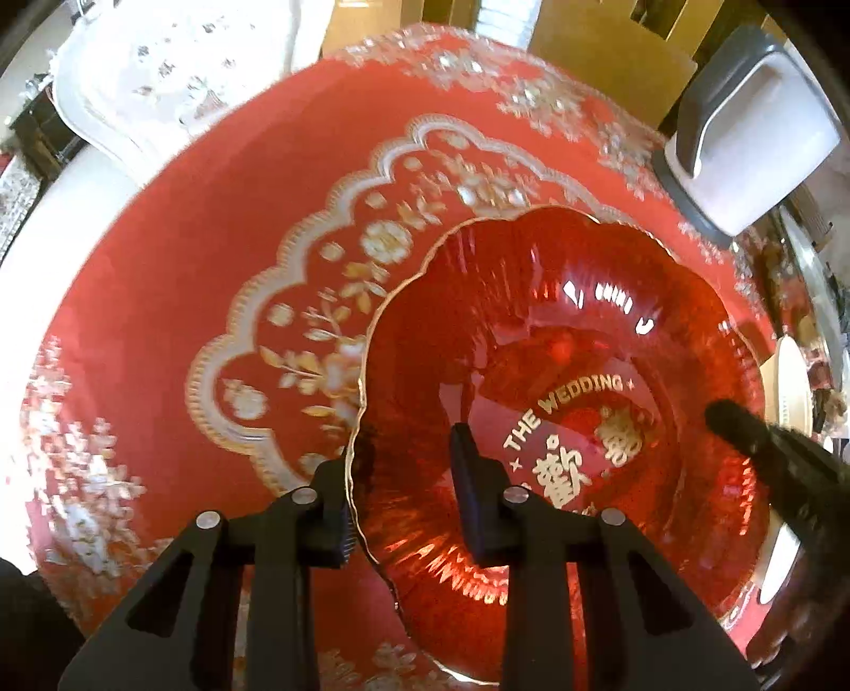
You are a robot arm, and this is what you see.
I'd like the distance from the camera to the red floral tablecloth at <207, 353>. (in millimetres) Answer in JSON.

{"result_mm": 151}

